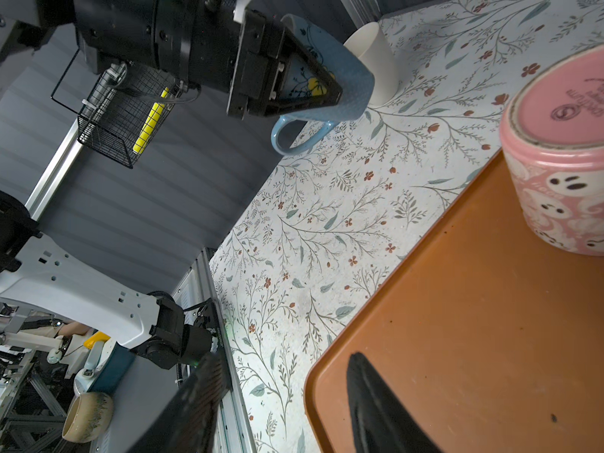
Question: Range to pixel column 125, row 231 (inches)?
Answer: 24.5 inches

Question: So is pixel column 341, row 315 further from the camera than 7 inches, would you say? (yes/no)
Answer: yes

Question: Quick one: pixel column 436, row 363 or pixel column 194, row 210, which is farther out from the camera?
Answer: pixel column 194, row 210

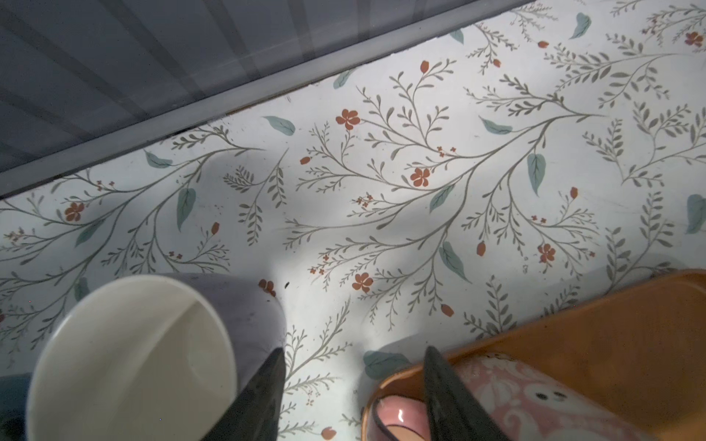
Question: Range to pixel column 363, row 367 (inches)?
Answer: 6.9 inches

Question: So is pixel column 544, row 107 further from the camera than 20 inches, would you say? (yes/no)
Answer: no

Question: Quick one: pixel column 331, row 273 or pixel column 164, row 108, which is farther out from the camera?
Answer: pixel column 164, row 108

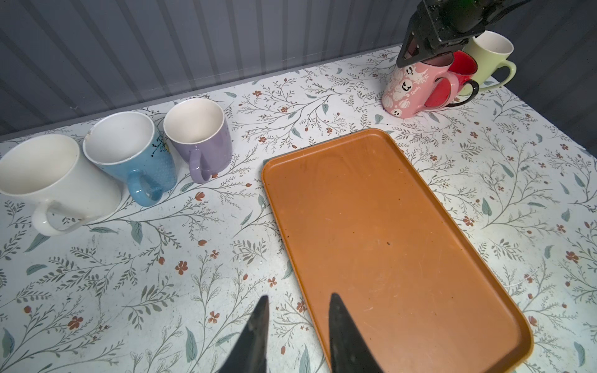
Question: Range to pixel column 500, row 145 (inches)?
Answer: 17.6 inches

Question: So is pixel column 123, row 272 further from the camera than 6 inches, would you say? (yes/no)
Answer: yes

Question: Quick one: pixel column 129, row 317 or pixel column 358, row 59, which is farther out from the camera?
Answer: pixel column 358, row 59

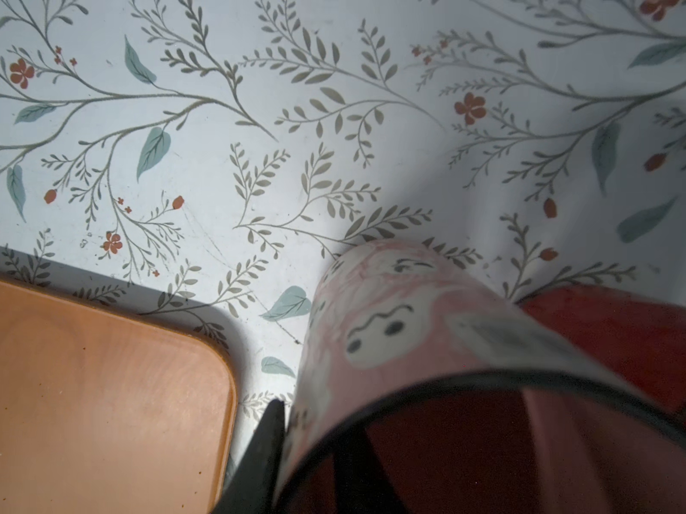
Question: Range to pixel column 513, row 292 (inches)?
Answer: 6.9 inches

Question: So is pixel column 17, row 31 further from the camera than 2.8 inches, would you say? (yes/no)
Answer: yes

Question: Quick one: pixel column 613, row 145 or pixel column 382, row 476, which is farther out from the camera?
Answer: pixel column 613, row 145

